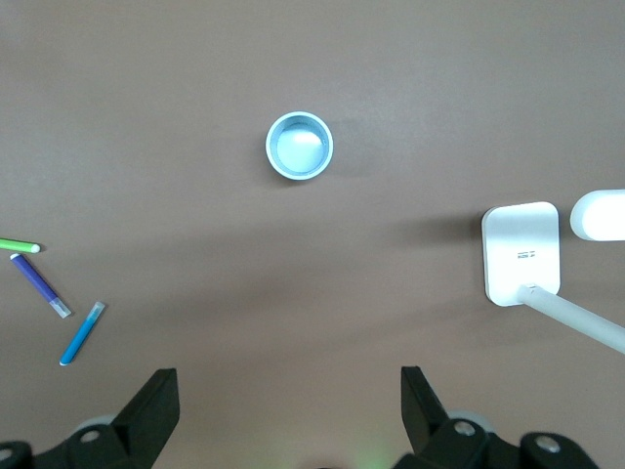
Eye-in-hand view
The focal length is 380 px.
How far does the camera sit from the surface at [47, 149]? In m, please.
0.601 m.

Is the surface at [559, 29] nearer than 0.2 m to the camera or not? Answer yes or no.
No.

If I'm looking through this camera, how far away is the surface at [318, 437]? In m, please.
0.689 m.

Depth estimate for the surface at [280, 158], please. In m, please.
0.594 m.

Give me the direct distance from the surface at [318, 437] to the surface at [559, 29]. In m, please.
0.781 m.

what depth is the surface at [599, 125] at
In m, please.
0.591 m.

